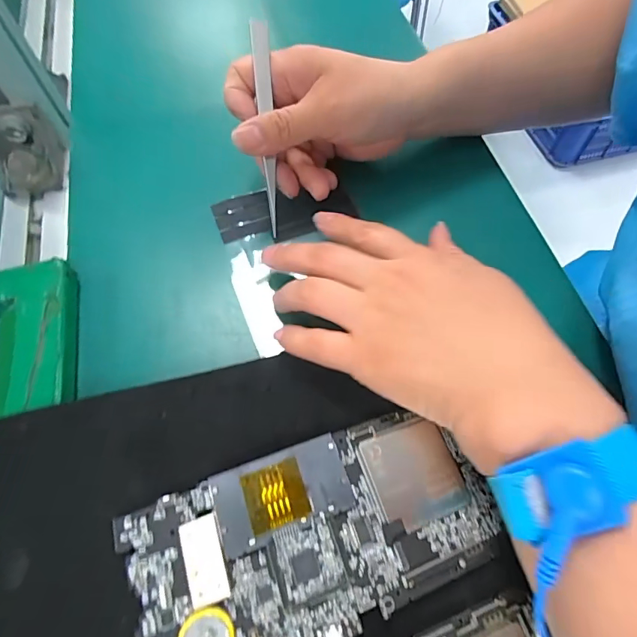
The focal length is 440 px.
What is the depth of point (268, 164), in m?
0.269
